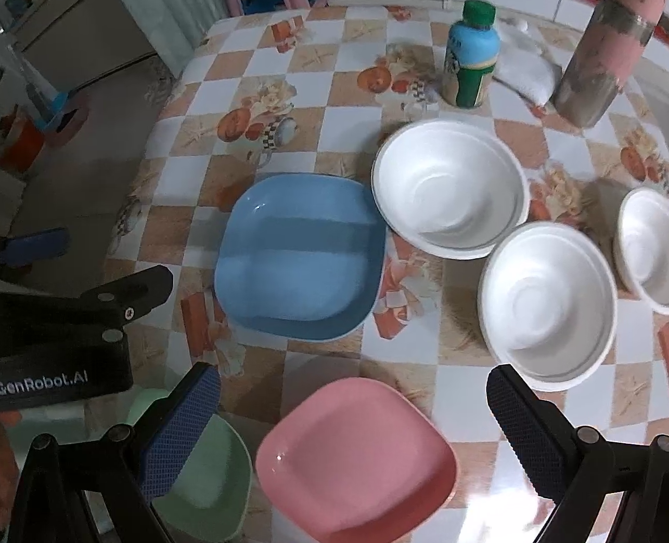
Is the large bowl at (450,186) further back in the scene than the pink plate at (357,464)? Yes.
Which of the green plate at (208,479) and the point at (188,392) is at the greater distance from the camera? The green plate at (208,479) is further.
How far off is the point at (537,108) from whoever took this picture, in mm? Close to 288 mm.
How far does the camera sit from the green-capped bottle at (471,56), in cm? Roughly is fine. 23 cm, roughly.
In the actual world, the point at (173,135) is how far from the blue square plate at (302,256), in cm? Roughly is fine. Best guess: 24 cm.
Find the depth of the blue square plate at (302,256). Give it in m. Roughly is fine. Approximately 0.28 m.
